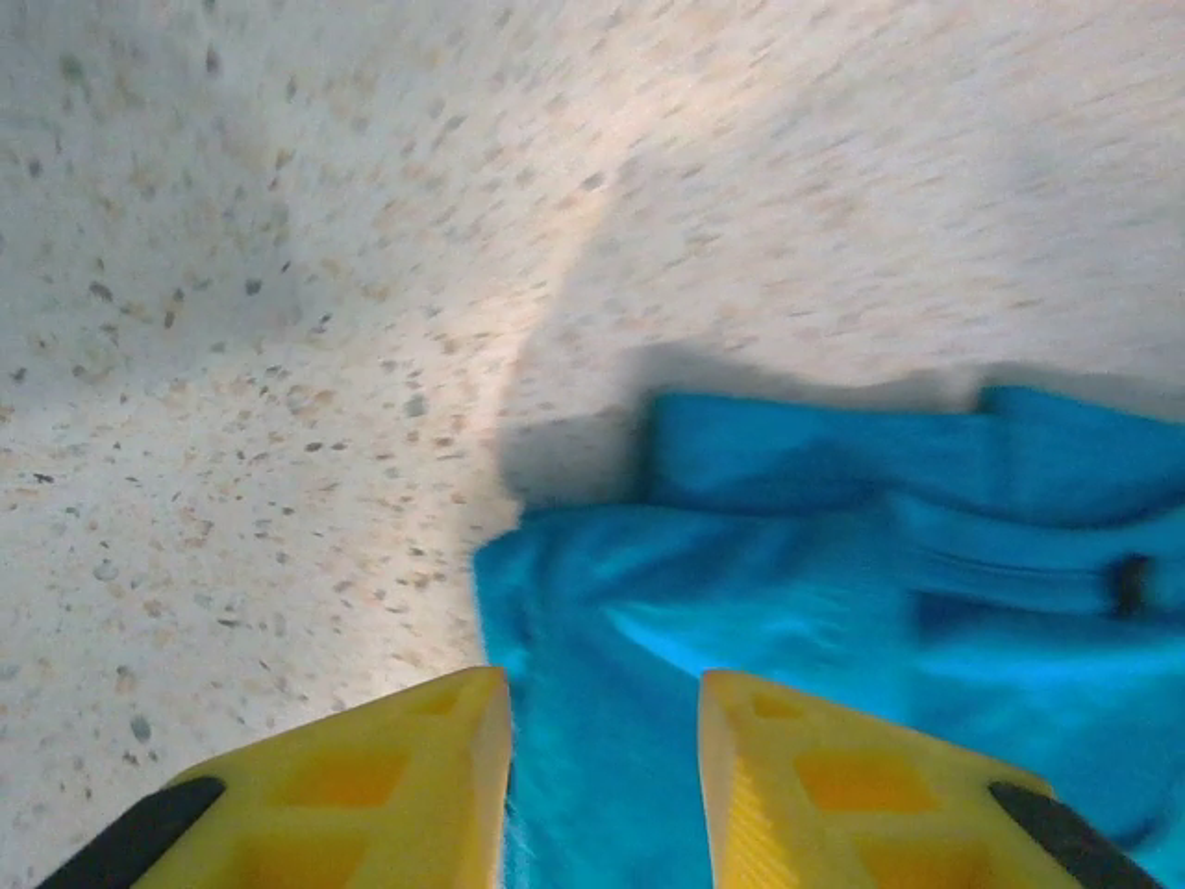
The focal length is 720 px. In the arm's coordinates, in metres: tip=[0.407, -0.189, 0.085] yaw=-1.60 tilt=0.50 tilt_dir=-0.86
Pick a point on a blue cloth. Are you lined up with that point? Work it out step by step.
Blue cloth: pixel (902, 565)
Going straight down, the gripper lands at: (493, 568)
Gap right in the image: about 0.087 m
Gap up in the image: about -0.002 m
Image right, in the arm's axes = (cos(yaw), sin(yaw)) = (cos(-1.60), sin(-1.60)) = (-0.029, -1.000)
Image up, in the arm's axes = (-sin(yaw), cos(yaw)) = (1.000, -0.029)
Move = gap right * image right + gap up * image up = 0.087 * (-0.029, -1.000) + (-0.002) * (1.000, -0.029) = (-0.005, -0.087) m
Target = tip + move = (0.407, -0.189) + (-0.005, -0.087) = (0.402, -0.276) m
Length of the move = sqrt((-0.005)^2 + (-0.087)^2) = 0.087 m
Lined up (within 0.02 m)? 0.087 >= 0.02, so no
